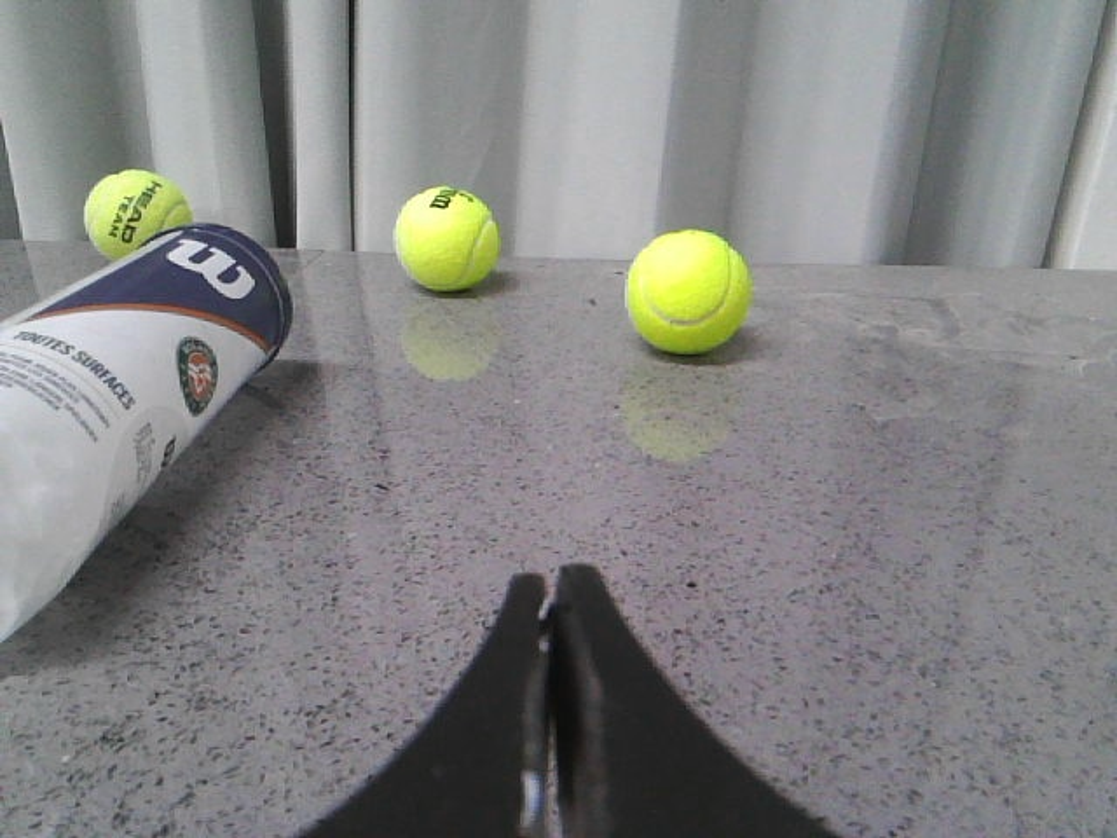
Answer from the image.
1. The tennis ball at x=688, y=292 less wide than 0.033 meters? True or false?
false
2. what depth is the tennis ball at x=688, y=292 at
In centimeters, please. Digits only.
44.3
